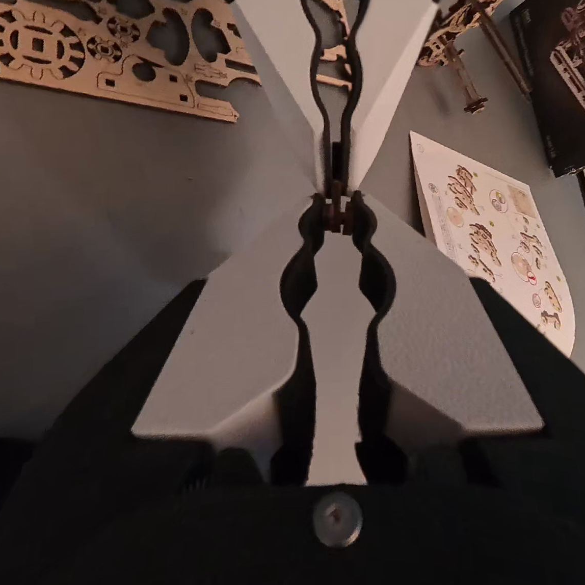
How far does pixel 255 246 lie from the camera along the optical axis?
10.7 cm

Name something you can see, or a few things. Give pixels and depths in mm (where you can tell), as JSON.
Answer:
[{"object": "partly built wooden model", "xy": [463, 30]}, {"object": "open instruction booklet", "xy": [489, 236], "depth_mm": 263}]

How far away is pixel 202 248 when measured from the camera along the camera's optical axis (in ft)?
0.591

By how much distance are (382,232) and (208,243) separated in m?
0.096

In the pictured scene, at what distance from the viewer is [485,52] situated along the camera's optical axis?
0.337 meters

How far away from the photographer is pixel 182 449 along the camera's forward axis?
0.069 metres

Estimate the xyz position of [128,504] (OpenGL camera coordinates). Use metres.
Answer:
(-0.021, -0.027, -0.063)

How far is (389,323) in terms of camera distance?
0.272 ft

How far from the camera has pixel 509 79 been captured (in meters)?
0.349

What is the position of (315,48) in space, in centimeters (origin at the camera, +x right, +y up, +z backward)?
(0.7, 7.3, -11.1)

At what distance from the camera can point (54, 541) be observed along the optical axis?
61 millimetres

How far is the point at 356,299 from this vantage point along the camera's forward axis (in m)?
0.214
